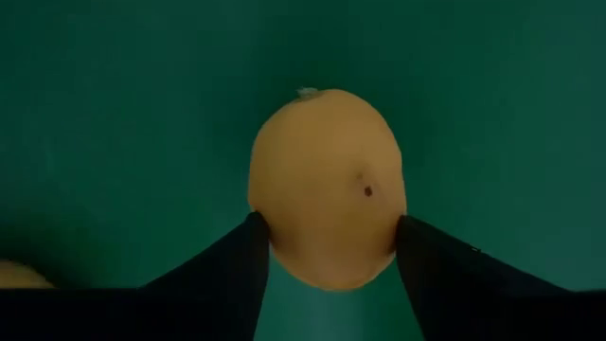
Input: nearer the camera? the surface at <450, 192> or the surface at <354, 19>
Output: The surface at <354, 19>
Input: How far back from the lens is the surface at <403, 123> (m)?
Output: About 0.132 metres
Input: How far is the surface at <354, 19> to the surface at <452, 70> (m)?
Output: About 0.045 metres
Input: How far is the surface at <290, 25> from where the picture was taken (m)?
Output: About 0.117 metres
